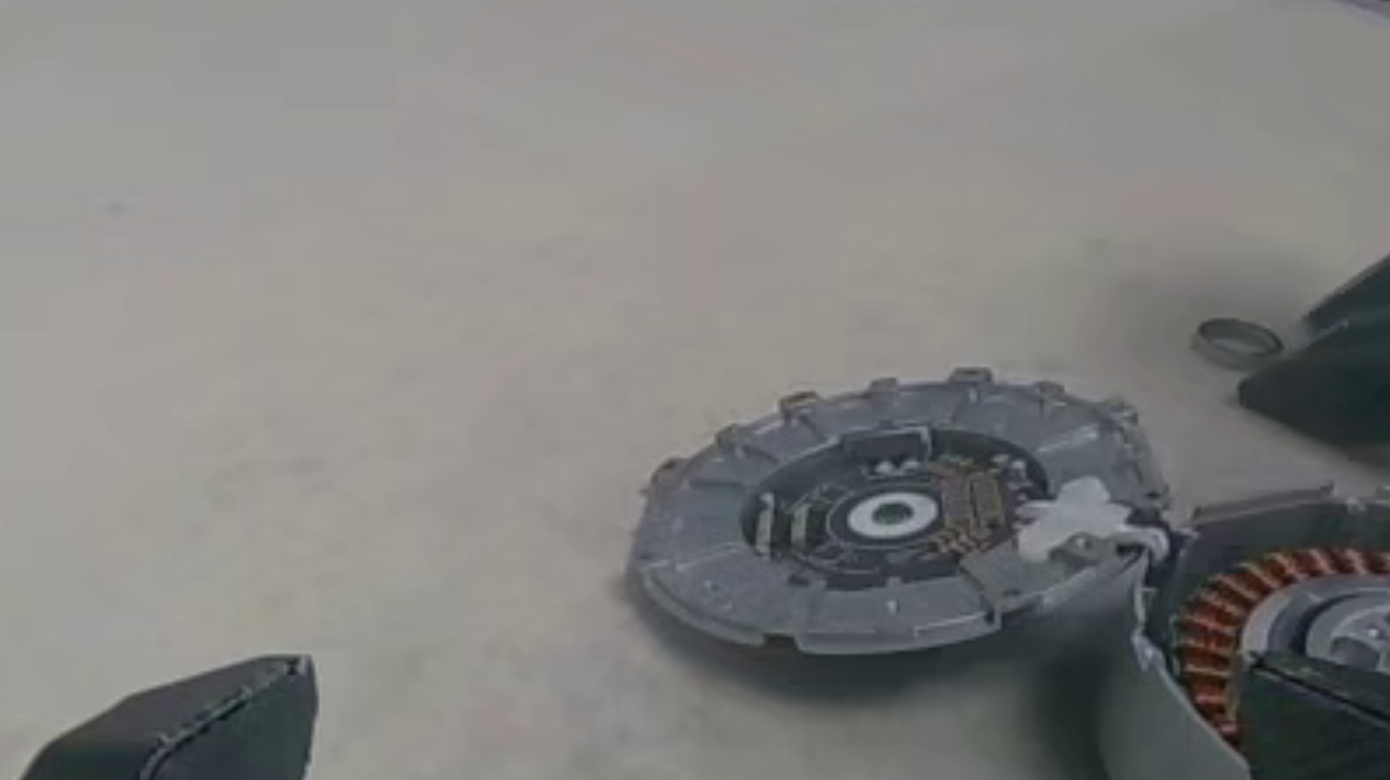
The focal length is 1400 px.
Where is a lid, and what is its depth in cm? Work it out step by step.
Location: (887, 519)
Edges: (635, 559), (1157, 472)
Apparent size = sqrt((1157 - 635)^2 + (559 - 472)^2) = 529 px
Physical size ≈ 8.0 cm
Depth = focal length * physical size / apparent size = 1400 * 8.0 / 529 = 21.2 cm
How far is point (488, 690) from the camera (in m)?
0.202
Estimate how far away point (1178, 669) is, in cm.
18.2
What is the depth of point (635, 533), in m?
0.235
